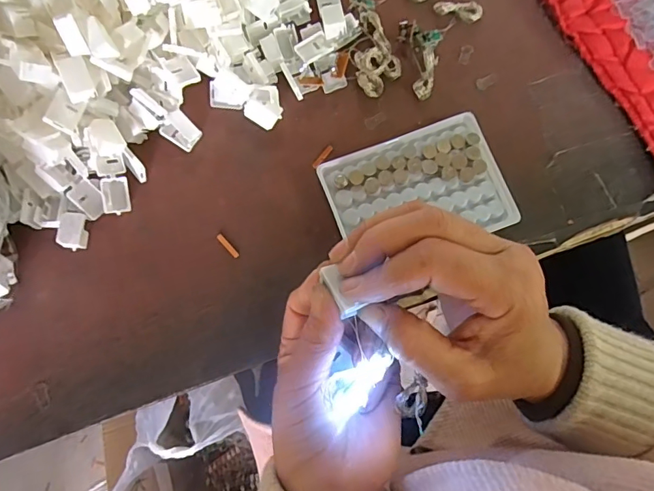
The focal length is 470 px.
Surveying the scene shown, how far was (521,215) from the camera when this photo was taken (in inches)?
13.61

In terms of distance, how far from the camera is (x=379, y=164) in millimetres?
352

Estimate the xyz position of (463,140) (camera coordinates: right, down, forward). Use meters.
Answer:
(0.104, -0.080, 0.356)

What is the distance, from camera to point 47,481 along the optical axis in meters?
0.98

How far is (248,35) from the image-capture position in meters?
0.37

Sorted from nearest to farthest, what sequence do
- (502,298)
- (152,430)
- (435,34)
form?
(502,298) < (435,34) < (152,430)

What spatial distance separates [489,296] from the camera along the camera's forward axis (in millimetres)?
199

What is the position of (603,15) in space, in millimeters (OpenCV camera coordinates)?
(224, -186, 377)

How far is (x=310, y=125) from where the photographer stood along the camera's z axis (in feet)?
1.20

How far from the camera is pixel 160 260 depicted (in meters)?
0.35

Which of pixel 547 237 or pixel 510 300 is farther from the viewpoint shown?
pixel 547 237

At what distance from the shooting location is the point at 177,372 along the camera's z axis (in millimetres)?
335

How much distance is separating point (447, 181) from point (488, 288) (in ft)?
0.56

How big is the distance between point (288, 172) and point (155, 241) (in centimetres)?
11.3

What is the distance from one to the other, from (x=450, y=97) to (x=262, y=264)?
199 mm

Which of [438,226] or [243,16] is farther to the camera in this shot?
[243,16]

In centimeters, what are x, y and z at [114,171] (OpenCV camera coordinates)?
(-15.8, -5.5, 34.6)

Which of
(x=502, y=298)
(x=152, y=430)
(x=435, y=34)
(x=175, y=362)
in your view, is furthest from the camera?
(x=152, y=430)

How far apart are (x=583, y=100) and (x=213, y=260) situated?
12.50 inches

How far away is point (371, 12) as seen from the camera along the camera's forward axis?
37.5 centimetres

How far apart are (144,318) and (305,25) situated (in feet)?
0.86

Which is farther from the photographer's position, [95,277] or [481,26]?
[481,26]

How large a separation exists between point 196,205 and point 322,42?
0.535 feet
